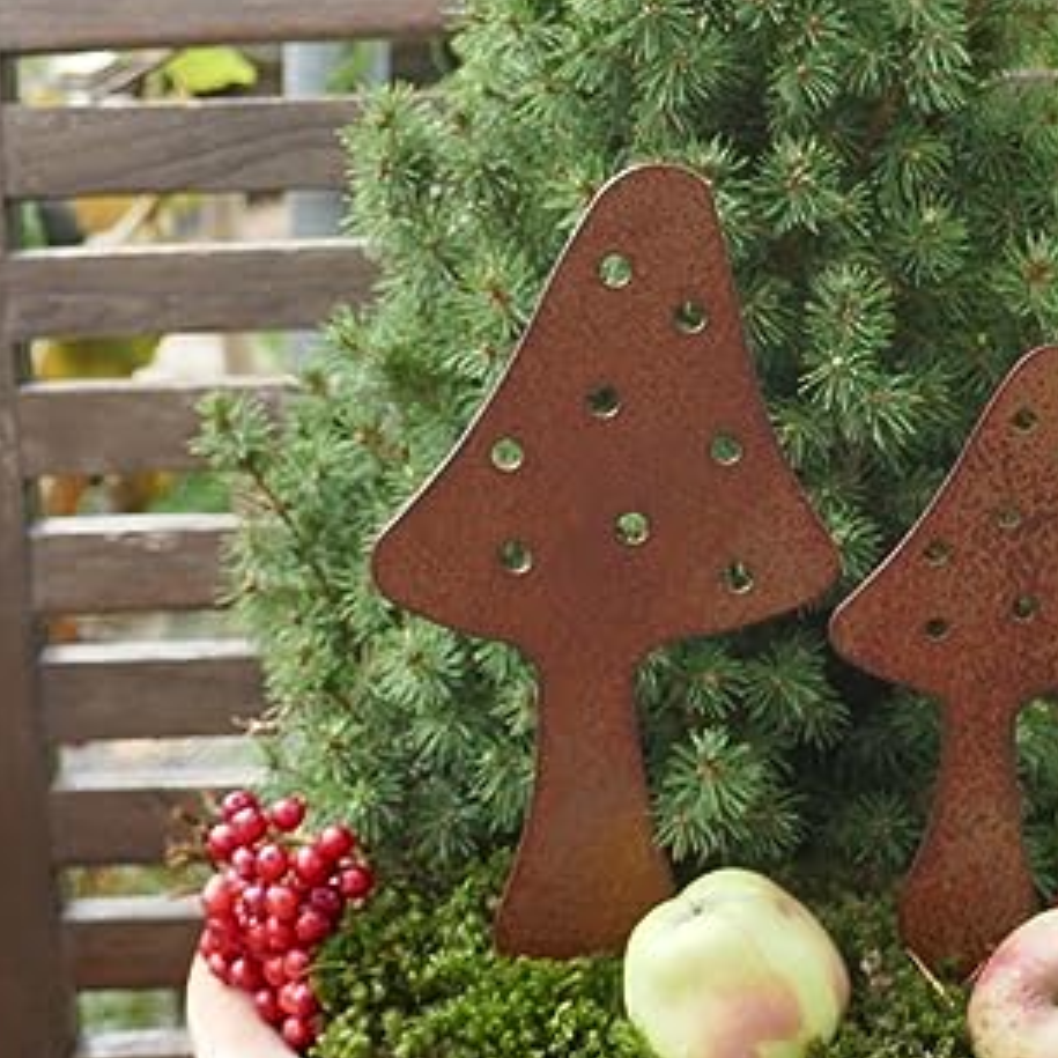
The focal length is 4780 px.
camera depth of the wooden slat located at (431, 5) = 180 centimeters
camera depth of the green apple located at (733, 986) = 145 centimeters
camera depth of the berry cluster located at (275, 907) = 154 centimeters
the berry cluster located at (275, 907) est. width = 6 centimeters
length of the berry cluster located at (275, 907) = 8 centimeters
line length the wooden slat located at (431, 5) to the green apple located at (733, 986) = 48 centimeters
